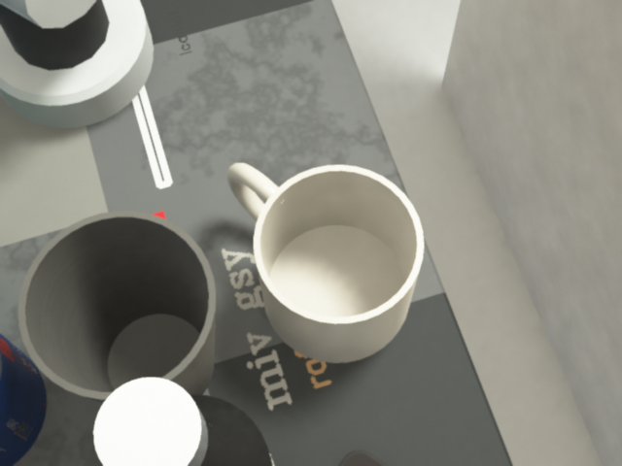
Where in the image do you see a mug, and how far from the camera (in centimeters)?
(332, 257), 52.7 centimeters

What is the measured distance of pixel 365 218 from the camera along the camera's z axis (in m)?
0.516

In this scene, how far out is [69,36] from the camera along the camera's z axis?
0.514 m

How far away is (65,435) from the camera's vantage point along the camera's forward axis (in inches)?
19.55

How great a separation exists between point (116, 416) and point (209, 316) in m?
0.137

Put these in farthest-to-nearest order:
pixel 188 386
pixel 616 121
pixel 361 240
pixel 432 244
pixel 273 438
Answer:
pixel 432 244, pixel 616 121, pixel 361 240, pixel 273 438, pixel 188 386

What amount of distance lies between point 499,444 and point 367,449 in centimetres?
6.8

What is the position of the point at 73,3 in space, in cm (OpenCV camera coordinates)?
(-11.8, -11.4, 47.3)

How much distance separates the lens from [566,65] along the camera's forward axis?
3.238 feet

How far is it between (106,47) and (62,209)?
0.096 meters

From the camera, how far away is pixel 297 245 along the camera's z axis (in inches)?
20.86

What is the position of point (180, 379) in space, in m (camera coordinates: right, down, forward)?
(-0.056, 0.063, 0.409)

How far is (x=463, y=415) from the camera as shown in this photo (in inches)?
19.60

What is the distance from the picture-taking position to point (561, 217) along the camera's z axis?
44.41 inches

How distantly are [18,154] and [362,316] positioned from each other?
0.242 m

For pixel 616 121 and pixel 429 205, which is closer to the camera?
pixel 616 121

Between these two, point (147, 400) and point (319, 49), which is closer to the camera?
point (147, 400)

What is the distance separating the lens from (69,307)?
0.452 metres
